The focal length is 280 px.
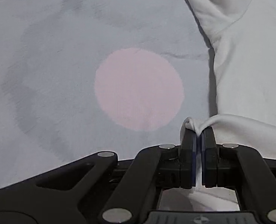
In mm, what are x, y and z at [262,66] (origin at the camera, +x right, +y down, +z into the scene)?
(122, -44, 259)

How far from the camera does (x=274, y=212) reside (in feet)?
0.197

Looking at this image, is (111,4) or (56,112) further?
(111,4)

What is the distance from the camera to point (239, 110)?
0.780ft

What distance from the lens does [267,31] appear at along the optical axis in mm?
273

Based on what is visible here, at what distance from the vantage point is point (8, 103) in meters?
0.204

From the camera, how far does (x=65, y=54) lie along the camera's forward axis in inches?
8.81

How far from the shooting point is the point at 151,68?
23.8 centimetres

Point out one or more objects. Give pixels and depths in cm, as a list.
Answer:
- dotted bedspread [29, 42]: 22.0 cm

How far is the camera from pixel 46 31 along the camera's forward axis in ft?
0.738

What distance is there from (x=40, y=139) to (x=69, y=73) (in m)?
0.057

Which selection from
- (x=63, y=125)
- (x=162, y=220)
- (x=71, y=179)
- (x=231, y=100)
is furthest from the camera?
(x=231, y=100)

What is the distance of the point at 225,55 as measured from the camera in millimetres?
242

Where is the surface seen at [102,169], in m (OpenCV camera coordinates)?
(-0.012, 0.019, 0.094)

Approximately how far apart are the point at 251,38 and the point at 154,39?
10.1 centimetres

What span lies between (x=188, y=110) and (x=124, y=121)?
55 millimetres

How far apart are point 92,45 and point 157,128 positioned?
0.284 ft

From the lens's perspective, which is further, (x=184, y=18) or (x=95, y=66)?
(x=184, y=18)
